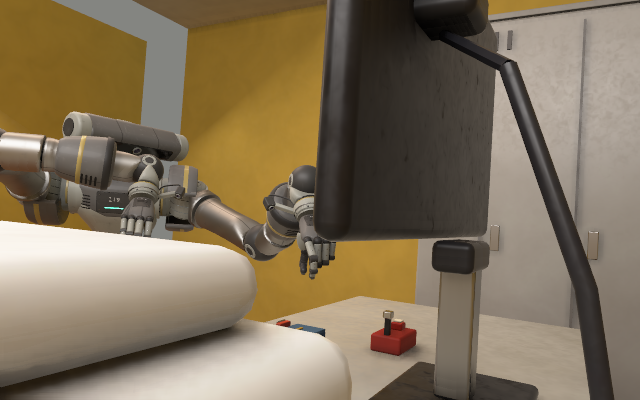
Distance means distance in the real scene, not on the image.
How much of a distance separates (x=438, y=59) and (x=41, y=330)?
0.84 meters

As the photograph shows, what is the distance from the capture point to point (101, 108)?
196.13 inches

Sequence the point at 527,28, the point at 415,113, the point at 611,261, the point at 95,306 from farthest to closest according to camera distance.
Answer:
1. the point at 527,28
2. the point at 611,261
3. the point at 415,113
4. the point at 95,306

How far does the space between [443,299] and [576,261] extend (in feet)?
1.44

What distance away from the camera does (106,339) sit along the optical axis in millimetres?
198

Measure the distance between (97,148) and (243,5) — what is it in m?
3.70

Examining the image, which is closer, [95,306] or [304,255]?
[95,306]

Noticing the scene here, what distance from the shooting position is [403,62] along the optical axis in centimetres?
72.4

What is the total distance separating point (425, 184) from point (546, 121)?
160.2 cm

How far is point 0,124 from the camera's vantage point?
4.14 meters

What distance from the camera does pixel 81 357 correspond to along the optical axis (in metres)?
0.19

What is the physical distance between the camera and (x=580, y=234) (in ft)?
6.82

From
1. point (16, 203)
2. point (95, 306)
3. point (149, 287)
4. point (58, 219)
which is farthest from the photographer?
point (16, 203)

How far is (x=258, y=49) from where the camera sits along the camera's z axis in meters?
4.51

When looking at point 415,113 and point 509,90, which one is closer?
point 509,90

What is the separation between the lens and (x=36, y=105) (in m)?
4.40

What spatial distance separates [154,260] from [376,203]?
45.4 centimetres

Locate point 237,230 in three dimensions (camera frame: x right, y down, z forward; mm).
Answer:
(-212, 78, 1235)

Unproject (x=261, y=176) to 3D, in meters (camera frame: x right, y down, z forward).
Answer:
(-0.537, -0.216, 4.409)

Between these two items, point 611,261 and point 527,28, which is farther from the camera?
point 527,28

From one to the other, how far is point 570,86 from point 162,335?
2315 mm

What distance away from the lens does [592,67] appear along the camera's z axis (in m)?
2.10

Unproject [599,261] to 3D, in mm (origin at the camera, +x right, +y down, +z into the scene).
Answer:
(1186, 261, 2039)
